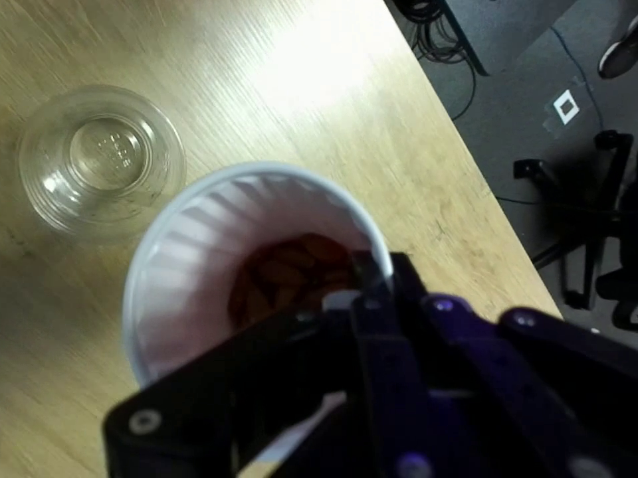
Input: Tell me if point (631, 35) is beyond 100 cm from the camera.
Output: yes
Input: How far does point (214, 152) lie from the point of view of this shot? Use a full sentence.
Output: The estimated depth of point (214, 152) from the camera is 42.9 cm.
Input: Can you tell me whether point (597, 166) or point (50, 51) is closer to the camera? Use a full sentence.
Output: Of point (597, 166) and point (50, 51), the lower depth value goes to point (50, 51).
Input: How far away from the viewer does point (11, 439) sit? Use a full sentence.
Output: Point (11, 439) sits 41.2 cm from the camera.
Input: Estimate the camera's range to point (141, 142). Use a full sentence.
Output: From where the picture was taken, point (141, 142) is about 40.3 cm away.
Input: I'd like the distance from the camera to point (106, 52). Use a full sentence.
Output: From where the picture was taken, point (106, 52) is about 37.9 cm away.
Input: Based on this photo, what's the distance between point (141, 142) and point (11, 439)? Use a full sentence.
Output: From point (141, 142) to point (11, 439) it is 28.7 cm.
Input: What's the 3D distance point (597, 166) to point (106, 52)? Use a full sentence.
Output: In the real scene, point (597, 166) and point (106, 52) are separated by 200.0 cm, point to point.
